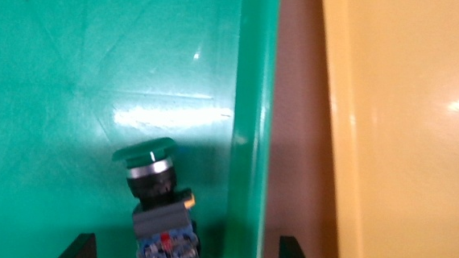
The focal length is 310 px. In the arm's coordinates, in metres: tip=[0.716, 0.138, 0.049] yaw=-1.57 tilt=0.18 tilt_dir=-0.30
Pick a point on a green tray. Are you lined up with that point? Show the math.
Green tray: pixel (101, 44)
Spot straight below the gripper: (191, 232)
Error right in the picture ≈ -0.060 m
Error up in the picture ≈ 0.121 m
Picture right, in the arm's axes = (cos(yaw), sin(yaw)) = (cos(-1.57), sin(-1.57)) = (0.001, -1.000)
Picture up, in the arm's axes = (-sin(yaw), cos(yaw)) = (1.000, 0.001)
Move = error right · picture right + error up · picture up = -0.060 · (0.001, -1.000) + 0.121 · (1.000, 0.001) = (0.121, 0.060) m
Target = tip + move = (0.716, 0.138) + (0.121, 0.060) = (0.837, 0.198) m
Length of the move = √(0.121² + 0.060²) = 0.135 m
Lined up (within 0.02 m)? 0.135 ≥ 0.02, so no
